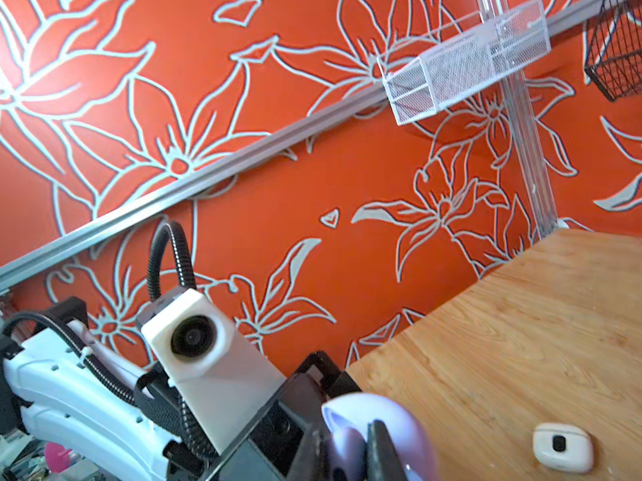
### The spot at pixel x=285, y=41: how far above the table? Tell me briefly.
The spot at pixel x=285, y=41 is 55.5 cm above the table.

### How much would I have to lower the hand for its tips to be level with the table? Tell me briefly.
To bring its tips level with the table, the hand must descend 30.3 cm.

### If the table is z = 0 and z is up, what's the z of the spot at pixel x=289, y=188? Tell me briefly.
The spot at pixel x=289, y=188 is 33.6 cm above the table.

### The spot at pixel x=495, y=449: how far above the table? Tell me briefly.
Measured up from the table, the spot at pixel x=495, y=449 is at 0.0 cm.

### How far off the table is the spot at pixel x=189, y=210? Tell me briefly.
The spot at pixel x=189, y=210 is 37.6 cm above the table.

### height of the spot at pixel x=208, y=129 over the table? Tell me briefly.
Relative to the table, the height of the spot at pixel x=208, y=129 is 47.8 cm.

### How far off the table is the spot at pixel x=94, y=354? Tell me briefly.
Measured up from the table, the spot at pixel x=94, y=354 is at 30.2 cm.

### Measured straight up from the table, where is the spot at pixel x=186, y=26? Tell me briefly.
The spot at pixel x=186, y=26 is 62.5 cm above the table.

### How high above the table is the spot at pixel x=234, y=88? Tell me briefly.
The spot at pixel x=234, y=88 is 51.8 cm above the table.

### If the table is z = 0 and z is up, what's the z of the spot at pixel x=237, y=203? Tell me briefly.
The spot at pixel x=237, y=203 is 35.3 cm above the table.

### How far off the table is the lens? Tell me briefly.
The camera is 37.3 cm above the table.

